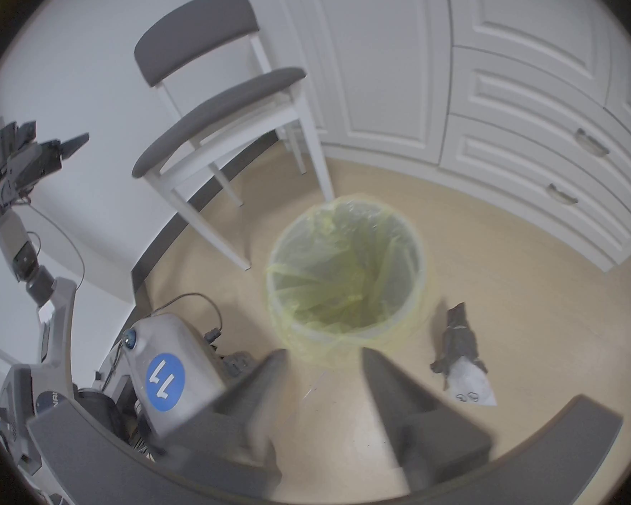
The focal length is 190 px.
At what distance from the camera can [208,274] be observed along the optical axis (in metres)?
0.657

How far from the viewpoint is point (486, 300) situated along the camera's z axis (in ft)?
1.143

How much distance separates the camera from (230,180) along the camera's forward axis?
101.6 centimetres

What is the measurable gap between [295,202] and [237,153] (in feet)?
1.931

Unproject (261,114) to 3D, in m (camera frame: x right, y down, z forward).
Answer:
(-0.103, -0.259, 0.293)

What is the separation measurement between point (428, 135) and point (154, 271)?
4.401 feet

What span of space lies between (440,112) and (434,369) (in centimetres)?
65.1

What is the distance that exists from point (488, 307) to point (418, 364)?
8.91 inches

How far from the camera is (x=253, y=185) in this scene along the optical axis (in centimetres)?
89.0

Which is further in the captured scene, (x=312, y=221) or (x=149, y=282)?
(x=149, y=282)

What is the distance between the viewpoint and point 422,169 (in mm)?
572

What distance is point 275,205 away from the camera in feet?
2.454

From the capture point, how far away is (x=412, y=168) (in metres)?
0.599

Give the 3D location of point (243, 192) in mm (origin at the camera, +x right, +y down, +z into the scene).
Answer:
(-365, -303, 884)

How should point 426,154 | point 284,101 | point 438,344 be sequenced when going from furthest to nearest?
point 426,154, point 438,344, point 284,101

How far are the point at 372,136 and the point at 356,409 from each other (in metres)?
0.820

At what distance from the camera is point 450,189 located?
546mm

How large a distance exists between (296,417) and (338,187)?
74.7 cm

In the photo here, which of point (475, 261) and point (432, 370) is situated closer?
point (432, 370)

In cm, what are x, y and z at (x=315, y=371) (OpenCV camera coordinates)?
(-0.1, 28.1, 39.1)

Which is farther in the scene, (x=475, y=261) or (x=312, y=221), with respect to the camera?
(x=475, y=261)

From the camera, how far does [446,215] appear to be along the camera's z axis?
0.502 metres

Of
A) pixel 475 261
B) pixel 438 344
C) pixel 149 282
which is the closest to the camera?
pixel 438 344
